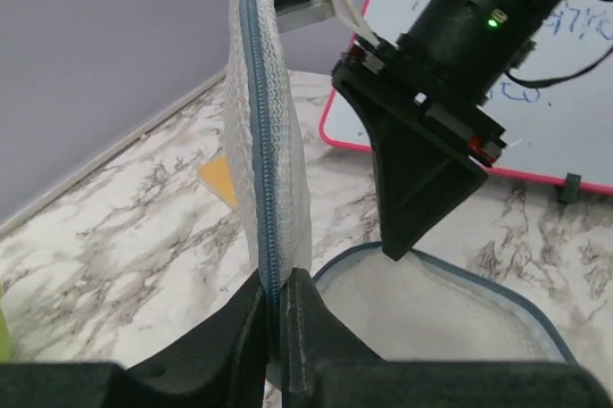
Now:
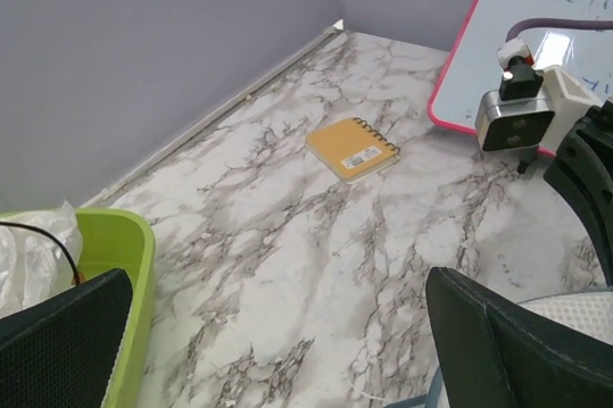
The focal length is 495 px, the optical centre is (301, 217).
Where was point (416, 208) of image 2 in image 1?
[312, 232]
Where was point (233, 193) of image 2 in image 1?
[116, 235]
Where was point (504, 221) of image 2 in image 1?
hidden
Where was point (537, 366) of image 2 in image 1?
on the gripper
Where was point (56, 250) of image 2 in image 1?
out of view
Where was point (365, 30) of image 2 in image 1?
hidden
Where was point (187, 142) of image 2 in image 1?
[72, 187]
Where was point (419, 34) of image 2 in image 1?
[318, 64]
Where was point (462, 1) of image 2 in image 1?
hidden
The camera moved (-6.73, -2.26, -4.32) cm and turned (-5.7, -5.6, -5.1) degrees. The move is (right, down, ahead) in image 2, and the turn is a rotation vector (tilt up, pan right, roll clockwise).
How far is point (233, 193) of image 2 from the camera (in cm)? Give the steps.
Same point in image 1: (116, 235)
Lens distortion: small
Without the rotation = (116, 235) rotated by (5.7, 5.6, 5.1) degrees = (170, 172)
Parallax in x = 170 - 233 = -63 px
Pixels from centre = 170 - 301 = -131 px
Depth = (focal length · move right - pixels from centre · move ahead) / parallax = (495 · (-6.73) - (-131) · (-4.32)) / (-63) = (-3331.35 - 565.92) / (-63) = -3897.27 / (-63) = 61.9 cm
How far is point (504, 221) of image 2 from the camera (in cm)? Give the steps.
Same point in image 1: hidden, so can't triangulate
Depth by eye ≈ 53.1 cm
